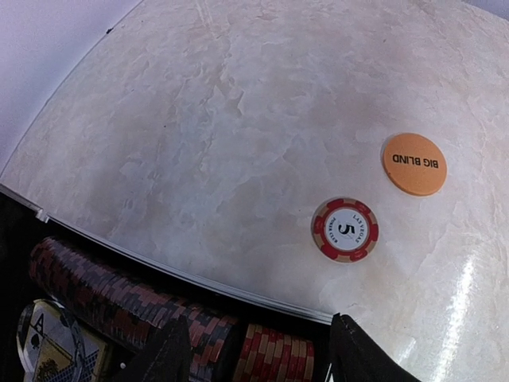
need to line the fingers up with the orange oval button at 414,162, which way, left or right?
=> Right.
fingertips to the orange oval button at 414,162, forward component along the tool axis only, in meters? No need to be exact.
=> 0.10 meters.
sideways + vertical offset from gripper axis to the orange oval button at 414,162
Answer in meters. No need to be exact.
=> 0.11 meters right and 0.03 meters up.
